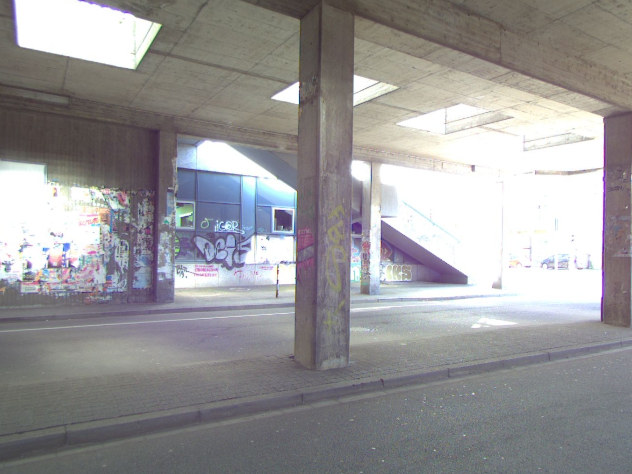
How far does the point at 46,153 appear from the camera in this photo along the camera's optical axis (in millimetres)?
11063

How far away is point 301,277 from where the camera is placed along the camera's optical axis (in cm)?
535

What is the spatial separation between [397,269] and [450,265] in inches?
94.8

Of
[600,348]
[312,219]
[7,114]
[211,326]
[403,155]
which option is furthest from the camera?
[403,155]

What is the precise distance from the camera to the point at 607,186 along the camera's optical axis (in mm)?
9253

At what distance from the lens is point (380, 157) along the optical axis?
16229mm

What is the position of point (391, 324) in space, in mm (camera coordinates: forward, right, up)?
(9083, 1500, -1661)

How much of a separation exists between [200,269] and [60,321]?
7.61 m

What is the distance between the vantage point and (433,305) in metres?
12.6

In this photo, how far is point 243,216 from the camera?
17.4 meters

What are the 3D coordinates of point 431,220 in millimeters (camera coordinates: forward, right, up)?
(20099, 5034, 674)

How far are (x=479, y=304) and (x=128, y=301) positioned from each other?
9.42 m

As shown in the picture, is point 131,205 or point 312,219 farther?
point 131,205

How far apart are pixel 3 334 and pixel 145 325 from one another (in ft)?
7.43

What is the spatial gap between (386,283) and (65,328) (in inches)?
494

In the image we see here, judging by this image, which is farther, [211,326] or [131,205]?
[131,205]

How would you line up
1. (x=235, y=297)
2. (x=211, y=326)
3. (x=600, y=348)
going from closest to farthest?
1. (x=600, y=348)
2. (x=211, y=326)
3. (x=235, y=297)

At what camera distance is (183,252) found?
1622 cm

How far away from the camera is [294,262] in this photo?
18.2 feet

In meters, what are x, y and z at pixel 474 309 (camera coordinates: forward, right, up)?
(11.65, 4.02, -1.76)

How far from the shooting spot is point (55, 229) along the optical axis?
36.6 feet

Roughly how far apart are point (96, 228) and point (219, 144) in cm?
641

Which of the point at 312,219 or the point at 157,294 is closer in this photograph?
the point at 312,219
